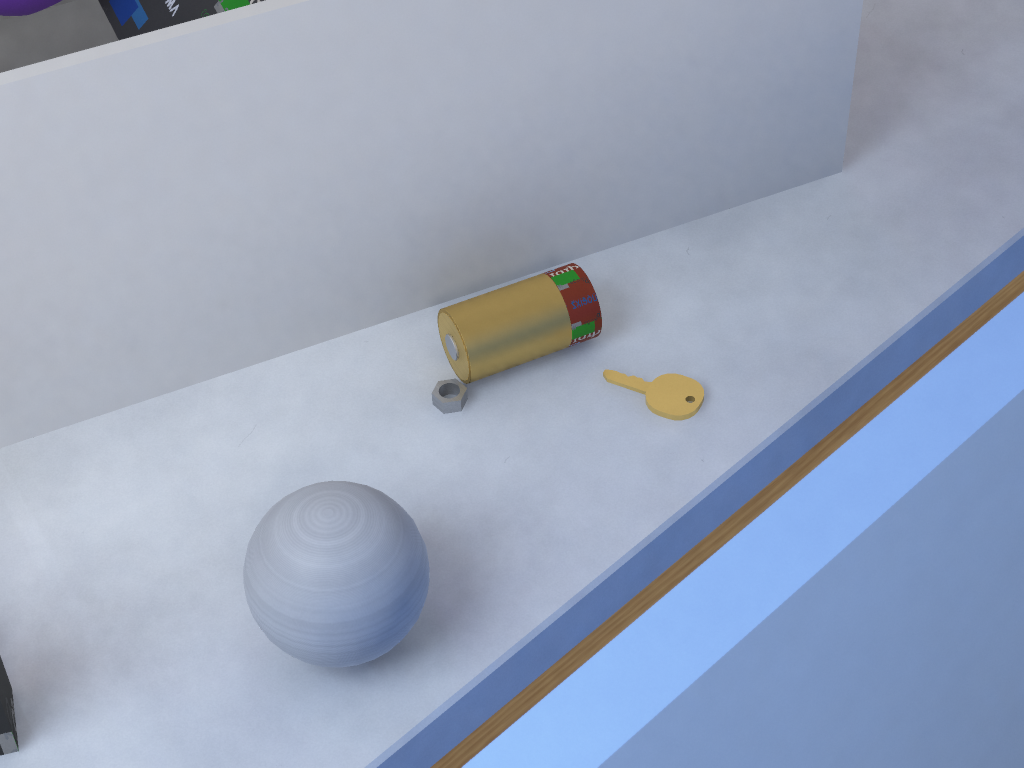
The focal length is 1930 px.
depth reading for the key @ (664,393): 79.5cm
measured depth of the ball @ (336,574): 66.1cm
the battery @ (519,322) range from camera: 79.0cm
point (253,565) camera range: 67.6cm
the nut @ (447,390) range from camera: 80.0cm
range to point (271,458): 77.9cm
distance from camera to point (467,616): 72.1cm
real distance the nut @ (447,390) to the battery @ (519,322): 4.2cm
